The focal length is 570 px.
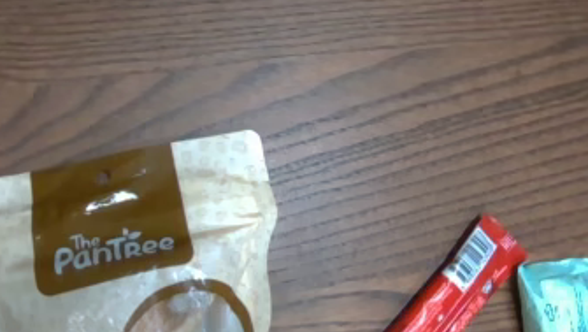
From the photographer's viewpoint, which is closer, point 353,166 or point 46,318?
point 46,318

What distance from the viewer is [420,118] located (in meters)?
0.318

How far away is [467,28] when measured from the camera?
333 mm

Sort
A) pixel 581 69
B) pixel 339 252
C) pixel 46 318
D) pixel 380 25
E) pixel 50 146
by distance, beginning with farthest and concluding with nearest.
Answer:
pixel 581 69 → pixel 380 25 → pixel 339 252 → pixel 50 146 → pixel 46 318

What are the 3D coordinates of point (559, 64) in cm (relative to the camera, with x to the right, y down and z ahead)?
(15.2, -5.8, 34.2)

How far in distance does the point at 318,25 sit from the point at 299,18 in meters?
0.011

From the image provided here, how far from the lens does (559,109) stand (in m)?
0.337

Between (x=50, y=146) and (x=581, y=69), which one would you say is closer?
(x=50, y=146)

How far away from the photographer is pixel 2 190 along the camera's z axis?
0.265 meters

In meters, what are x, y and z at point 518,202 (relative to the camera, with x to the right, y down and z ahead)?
(0.124, 0.021, 0.323)

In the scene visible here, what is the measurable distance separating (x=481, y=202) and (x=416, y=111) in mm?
61

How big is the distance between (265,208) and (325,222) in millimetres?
36

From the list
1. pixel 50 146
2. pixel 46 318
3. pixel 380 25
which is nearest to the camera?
pixel 46 318

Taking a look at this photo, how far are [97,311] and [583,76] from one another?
0.297 m

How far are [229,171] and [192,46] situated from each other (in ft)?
0.226

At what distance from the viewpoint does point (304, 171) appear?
0.985 ft

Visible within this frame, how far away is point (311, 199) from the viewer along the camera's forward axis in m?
0.299

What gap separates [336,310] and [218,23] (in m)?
0.161

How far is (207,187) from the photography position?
0.276m

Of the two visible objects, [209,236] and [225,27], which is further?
[225,27]

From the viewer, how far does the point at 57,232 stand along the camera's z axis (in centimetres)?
25.2

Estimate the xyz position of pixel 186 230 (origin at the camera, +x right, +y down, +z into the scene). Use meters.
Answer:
(-0.050, 0.030, 0.262)

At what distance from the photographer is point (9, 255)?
24.5cm
